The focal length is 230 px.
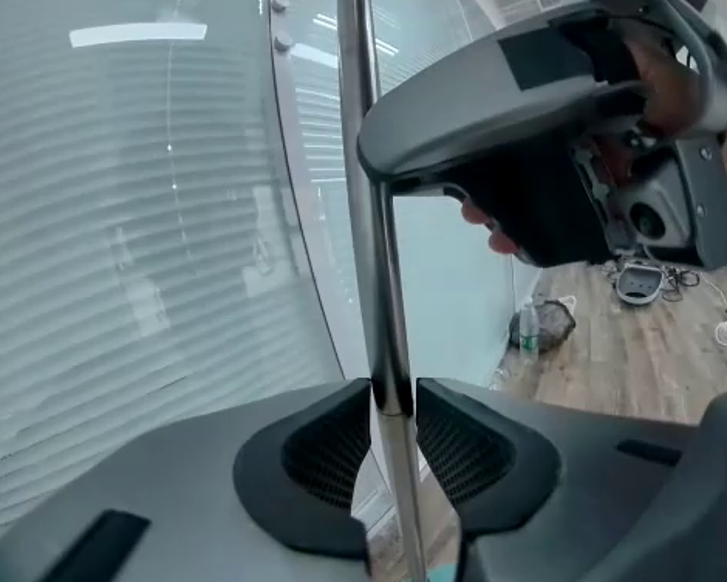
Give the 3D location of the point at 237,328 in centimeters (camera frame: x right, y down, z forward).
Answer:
(-17.1, 5.3, 30.5)

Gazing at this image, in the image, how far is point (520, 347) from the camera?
96.4 centimetres

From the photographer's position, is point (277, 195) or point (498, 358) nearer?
point (277, 195)

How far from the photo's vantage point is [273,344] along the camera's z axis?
13.41 inches

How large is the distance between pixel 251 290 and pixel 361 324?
208 mm

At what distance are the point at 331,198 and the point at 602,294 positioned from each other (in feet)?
6.244

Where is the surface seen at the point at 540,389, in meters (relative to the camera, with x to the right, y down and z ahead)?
(0.715, 0.432, 0.779)

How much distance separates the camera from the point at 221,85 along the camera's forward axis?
23.2cm

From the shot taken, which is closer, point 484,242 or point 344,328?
point 344,328

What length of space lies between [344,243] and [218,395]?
30.0cm

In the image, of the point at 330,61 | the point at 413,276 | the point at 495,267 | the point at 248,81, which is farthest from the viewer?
the point at 495,267

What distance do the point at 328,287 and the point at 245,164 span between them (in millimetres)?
220

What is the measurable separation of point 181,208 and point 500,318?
1.185 meters

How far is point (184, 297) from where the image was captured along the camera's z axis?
0.259 m

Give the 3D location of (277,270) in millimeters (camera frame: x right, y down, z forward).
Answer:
(-125, -29, 334)

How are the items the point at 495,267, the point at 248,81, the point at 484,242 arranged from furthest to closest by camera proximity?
the point at 495,267 → the point at 484,242 → the point at 248,81

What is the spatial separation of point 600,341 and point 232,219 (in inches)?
59.70

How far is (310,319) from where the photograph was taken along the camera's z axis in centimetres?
37.6

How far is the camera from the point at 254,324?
32.1 centimetres

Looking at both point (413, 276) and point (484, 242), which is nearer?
point (413, 276)

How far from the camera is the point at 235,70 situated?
23.6 centimetres

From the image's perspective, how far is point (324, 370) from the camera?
40.2 centimetres

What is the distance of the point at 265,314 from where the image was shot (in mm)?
330
